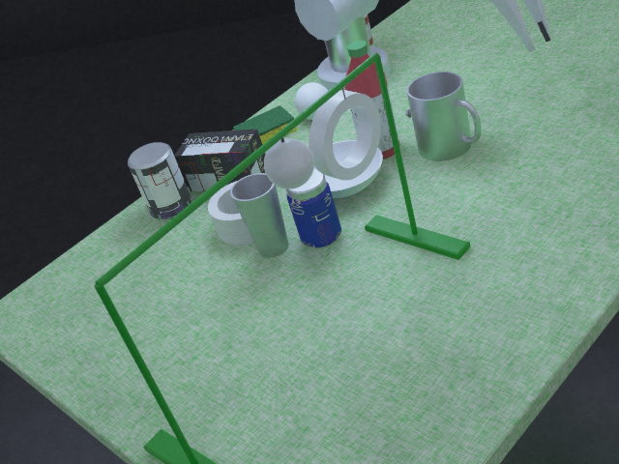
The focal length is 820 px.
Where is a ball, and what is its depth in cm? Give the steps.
Position in the image: (289, 163)
Edges: (271, 181), (307, 146)
Apparent size = sqrt((307 - 271)^2 + (181 - 146)^2) = 50 px
Physical size ≈ 5.5 cm
Distance from the camera = focal length * physical size / apparent size = 820 * 5.5 / 50 = 90.2 cm
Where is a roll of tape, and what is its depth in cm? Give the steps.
Position in the image: (326, 130)
Edges: (336, 178), (353, 92)
Apparent size = sqrt((353 - 336)^2 + (178 - 92)^2) = 88 px
Physical size ≈ 10.5 cm
Distance from the camera = focal length * physical size / apparent size = 820 * 10.5 / 88 = 97.8 cm
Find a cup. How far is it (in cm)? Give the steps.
Position in the image: (261, 213)
Edges: (246, 176), (283, 251)
Apparent size = sqrt((283 - 246)^2 + (251 - 176)^2) = 84 px
Physical size ≈ 12.3 cm
Distance from the camera = focal length * physical size / apparent size = 820 * 12.3 / 84 = 120.1 cm
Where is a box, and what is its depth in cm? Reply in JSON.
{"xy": [217, 157], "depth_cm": 133.8}
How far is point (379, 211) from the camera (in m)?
1.230
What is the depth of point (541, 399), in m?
0.906
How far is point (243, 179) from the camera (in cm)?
117.9
